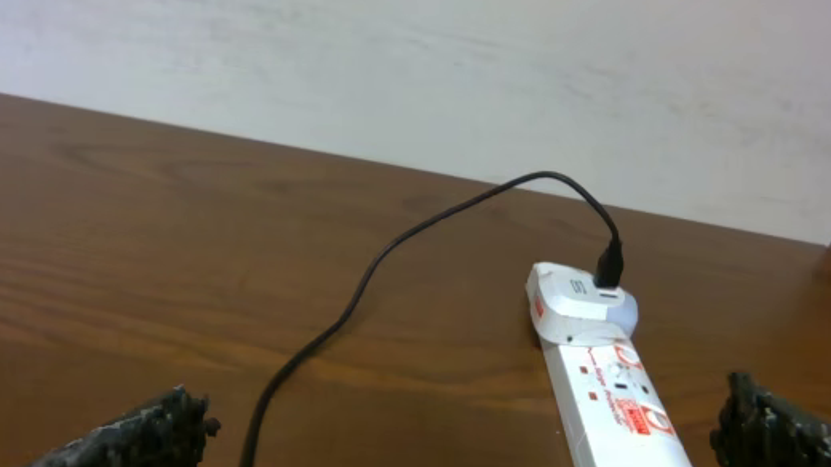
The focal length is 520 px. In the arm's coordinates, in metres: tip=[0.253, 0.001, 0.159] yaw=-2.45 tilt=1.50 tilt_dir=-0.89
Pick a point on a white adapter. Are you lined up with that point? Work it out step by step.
White adapter: at (633, 466)
Spot straight below the gripper: below the picture
Gap right in the picture ≈ 0.124 m
Gap up in the picture ≈ 0.120 m
Picture right, in the arm's axes = (cos(yaw), sin(yaw)) = (cos(-2.45), sin(-2.45)) = (-0.770, -0.638)
Picture up, in the arm's axes = (-sin(yaw), cos(yaw)) = (0.638, -0.770)
Move = gap right × picture right + gap up × picture up = 0.124 × (-0.770, -0.638) + 0.120 × (0.638, -0.770) = (-0.019, -0.172) m
Goal = tip + move = (0.253, 0.001) + (-0.019, -0.172) = (0.234, -0.171) m
Distance to move = √((-0.019)² + (-0.172)²) = 0.173 m
Lined up (within 0.02 m)? 0.173 ≥ 0.02, so no
